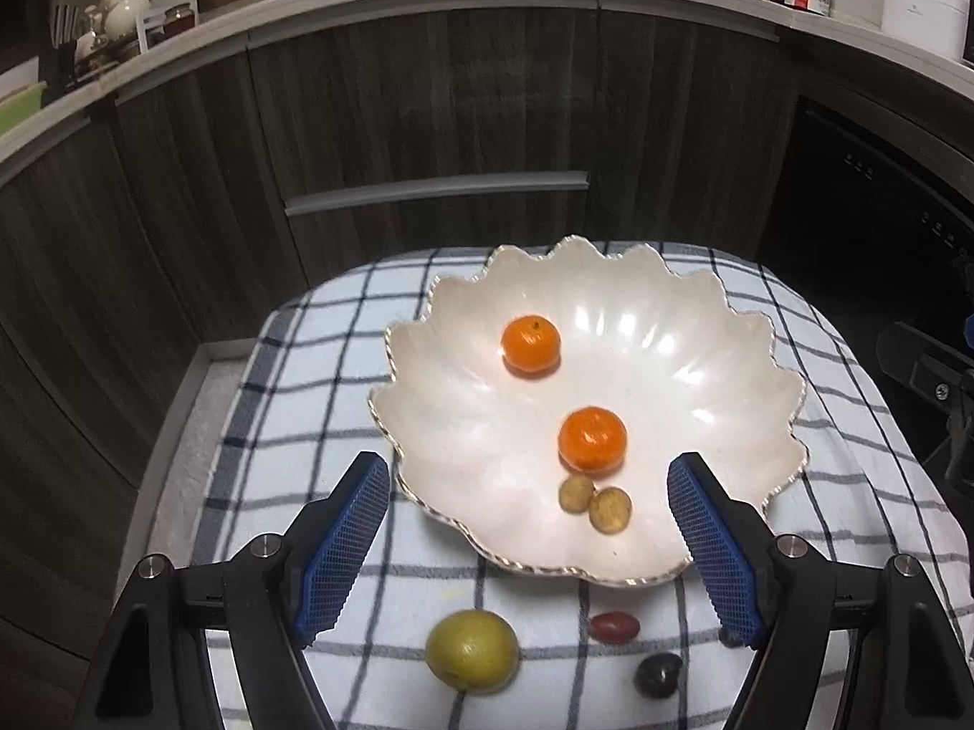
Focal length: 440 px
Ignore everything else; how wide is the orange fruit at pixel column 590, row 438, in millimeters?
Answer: 44 mm
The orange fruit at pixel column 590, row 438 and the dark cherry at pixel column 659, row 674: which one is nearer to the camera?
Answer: The dark cherry
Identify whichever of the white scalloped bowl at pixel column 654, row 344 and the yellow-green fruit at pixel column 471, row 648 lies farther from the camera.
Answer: The white scalloped bowl
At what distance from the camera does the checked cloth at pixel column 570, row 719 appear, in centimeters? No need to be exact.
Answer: 17 cm
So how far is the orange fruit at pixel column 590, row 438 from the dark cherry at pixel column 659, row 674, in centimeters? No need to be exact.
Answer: 15 cm
